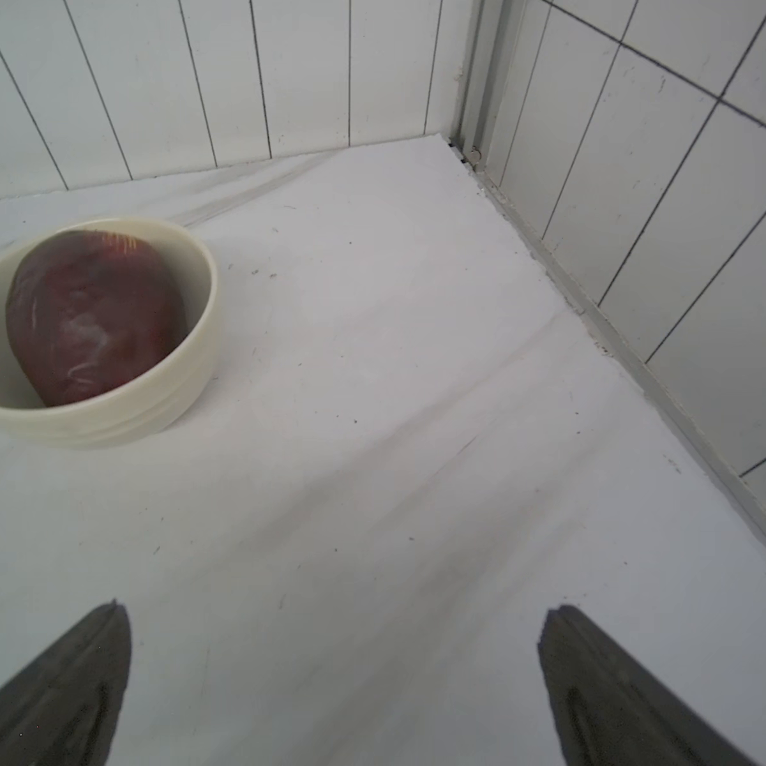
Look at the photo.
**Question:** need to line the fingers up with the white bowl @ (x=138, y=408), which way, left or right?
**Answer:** Left, as far as I can tell.

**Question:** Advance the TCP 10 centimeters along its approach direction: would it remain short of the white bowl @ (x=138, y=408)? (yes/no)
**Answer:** no

